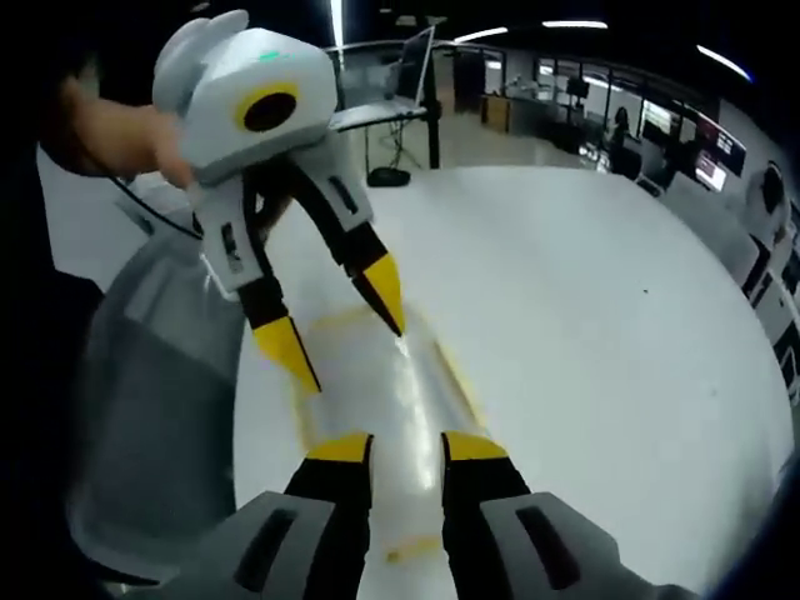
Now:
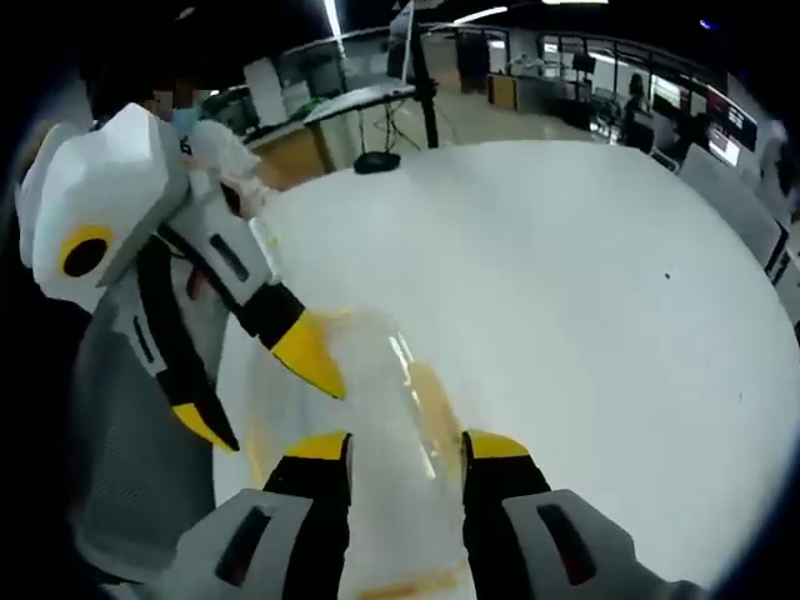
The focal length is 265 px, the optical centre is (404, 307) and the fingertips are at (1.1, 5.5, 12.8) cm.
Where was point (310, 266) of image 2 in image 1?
[333, 269]
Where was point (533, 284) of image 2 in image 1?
[532, 293]
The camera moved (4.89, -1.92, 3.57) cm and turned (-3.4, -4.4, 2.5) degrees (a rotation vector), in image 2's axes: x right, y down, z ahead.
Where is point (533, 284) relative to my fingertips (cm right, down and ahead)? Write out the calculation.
Match in image 1: (532, 293)
Lens distortion: too large to triangulate
Estimated depth ≈ 25.6 cm
Right of the camera ≈ 13.6 cm
Down from the camera ≈ -2.5 cm
Offset = (right, down, depth) - fingertips = (13.6, -2.5, 25.6) - (1.1, 5.5, 12.8) = (12.5, -8.0, 12.8) cm
Is that point where the fingertips would close? no
